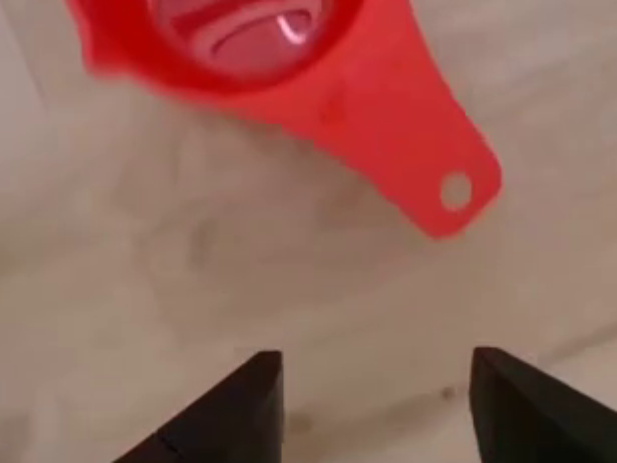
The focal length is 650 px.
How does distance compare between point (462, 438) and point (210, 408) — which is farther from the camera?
point (462, 438)

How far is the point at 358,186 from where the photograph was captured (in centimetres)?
22.6

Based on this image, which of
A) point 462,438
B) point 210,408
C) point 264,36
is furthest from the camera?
point 462,438

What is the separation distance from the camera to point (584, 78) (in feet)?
0.737

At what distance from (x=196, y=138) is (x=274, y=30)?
0.144ft

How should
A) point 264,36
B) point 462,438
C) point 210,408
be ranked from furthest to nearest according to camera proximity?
point 462,438, point 264,36, point 210,408

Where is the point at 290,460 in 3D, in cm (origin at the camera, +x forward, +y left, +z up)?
(23.8, 0.7, -8.6)

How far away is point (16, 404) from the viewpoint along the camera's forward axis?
0.760ft

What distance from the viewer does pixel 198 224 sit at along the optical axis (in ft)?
0.742

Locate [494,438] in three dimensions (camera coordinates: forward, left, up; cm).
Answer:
(9.1, -2.7, -3.0)

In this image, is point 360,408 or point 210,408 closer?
point 210,408

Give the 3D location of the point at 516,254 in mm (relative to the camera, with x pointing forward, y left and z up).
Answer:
(231, -75, -8)

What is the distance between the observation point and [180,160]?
223 mm

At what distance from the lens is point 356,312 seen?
0.232 m

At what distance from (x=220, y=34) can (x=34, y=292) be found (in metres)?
0.110

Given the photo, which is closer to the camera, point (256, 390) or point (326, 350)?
point (256, 390)

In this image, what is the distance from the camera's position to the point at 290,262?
0.229 metres

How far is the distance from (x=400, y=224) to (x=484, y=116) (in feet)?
0.154

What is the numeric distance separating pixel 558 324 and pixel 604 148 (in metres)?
0.065

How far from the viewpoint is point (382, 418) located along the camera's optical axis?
237mm

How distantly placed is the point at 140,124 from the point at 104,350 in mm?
81

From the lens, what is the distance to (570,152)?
22.7 centimetres

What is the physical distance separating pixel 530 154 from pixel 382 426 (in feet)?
0.367
